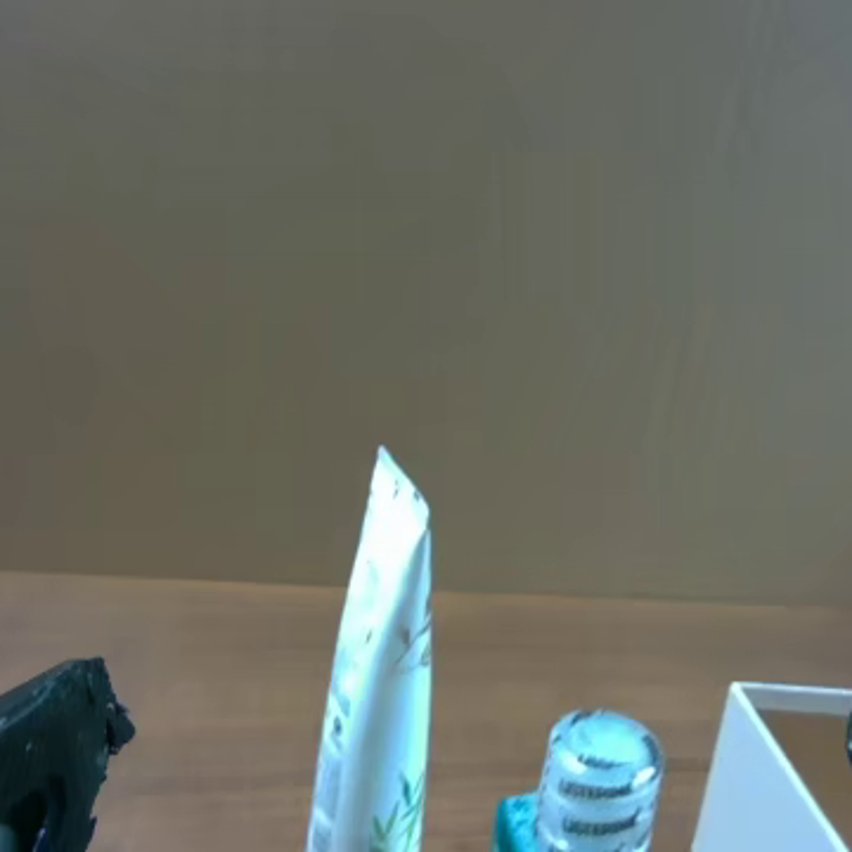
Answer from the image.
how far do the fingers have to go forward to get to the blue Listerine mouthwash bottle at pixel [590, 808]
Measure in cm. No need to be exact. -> Around 7 cm forward.
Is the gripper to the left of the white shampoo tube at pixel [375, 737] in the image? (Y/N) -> N
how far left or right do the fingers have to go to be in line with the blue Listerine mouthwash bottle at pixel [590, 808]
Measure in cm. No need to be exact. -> 3 cm right or so.
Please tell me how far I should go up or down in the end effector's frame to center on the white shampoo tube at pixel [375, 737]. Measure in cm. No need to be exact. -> Go 16 cm down.
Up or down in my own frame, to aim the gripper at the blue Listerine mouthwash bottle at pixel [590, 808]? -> You'd move down.
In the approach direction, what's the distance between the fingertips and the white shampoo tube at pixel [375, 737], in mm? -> About 142 mm, forward only.
